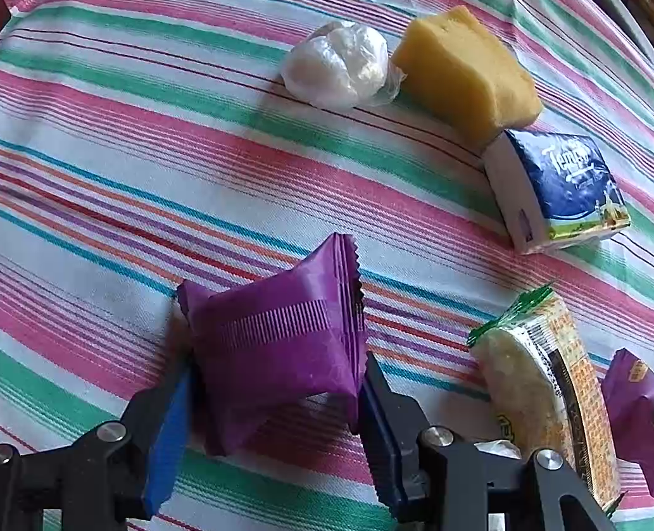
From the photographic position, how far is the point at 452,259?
15.1cm

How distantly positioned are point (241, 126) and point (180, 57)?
0.189 feet

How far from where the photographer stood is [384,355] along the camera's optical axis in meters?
0.131

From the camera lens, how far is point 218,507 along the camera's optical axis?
0.332 feet

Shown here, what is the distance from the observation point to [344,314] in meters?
0.104

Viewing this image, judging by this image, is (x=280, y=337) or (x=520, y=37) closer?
(x=280, y=337)

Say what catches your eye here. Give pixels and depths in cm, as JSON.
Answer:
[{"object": "crinkled purple snack packet", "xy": [277, 342], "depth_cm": 9.4}]

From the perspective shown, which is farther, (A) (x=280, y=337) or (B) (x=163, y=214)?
(B) (x=163, y=214)

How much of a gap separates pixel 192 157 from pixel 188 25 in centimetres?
9.5

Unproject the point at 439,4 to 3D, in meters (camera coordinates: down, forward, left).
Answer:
(-0.177, 0.217, -0.084)

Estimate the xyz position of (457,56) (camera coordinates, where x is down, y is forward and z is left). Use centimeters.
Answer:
(-9.3, 15.1, -6.2)

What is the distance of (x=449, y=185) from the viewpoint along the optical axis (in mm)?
165

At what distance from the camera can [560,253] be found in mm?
165

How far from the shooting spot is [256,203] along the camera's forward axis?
14.2 cm

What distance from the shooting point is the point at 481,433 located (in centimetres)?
12.7

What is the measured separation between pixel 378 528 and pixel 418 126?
0.167 metres

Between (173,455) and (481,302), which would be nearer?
(173,455)

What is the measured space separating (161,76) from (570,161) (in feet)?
0.643
